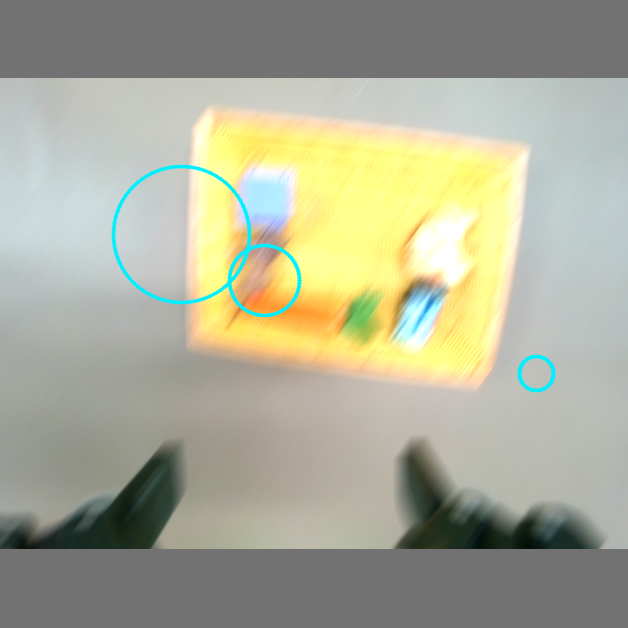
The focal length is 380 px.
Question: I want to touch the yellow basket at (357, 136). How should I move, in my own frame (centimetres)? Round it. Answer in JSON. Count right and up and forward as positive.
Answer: {"right_cm": 6, "up_cm": 24, "forward_cm": 31}

